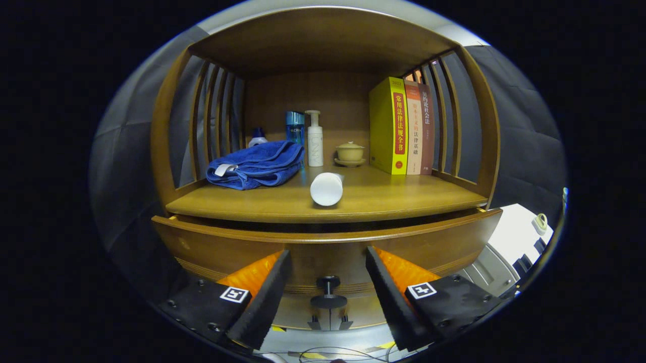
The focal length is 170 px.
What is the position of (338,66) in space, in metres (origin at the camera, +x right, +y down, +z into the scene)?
(0.039, -0.456, 0.398)

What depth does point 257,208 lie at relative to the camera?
189mm

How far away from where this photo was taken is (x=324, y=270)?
14.7cm

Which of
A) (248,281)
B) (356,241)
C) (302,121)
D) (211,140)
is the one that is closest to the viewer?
(248,281)

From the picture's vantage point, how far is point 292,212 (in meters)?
0.183

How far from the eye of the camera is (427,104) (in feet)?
1.013

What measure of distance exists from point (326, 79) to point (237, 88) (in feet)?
1.014

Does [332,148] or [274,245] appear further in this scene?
[332,148]

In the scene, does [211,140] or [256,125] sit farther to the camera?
[256,125]

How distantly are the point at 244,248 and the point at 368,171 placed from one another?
1.084ft

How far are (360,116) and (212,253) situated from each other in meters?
0.541

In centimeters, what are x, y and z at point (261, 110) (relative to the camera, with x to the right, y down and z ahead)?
(-22.1, -30.1, 47.1)

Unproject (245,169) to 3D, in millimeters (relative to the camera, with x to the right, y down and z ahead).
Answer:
(-141, -37, 260)

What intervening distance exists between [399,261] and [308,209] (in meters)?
0.116

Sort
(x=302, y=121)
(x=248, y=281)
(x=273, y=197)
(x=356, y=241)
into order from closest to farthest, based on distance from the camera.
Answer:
(x=248, y=281) → (x=356, y=241) → (x=273, y=197) → (x=302, y=121)

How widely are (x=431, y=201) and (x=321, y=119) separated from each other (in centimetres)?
42.7

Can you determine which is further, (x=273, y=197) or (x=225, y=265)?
(x=273, y=197)

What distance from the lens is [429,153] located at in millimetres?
346

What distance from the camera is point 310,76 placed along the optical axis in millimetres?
438

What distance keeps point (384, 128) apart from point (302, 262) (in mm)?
386

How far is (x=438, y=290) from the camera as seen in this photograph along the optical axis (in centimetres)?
5.6

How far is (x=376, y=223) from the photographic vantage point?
178 millimetres

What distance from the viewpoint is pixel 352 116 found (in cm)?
47.9
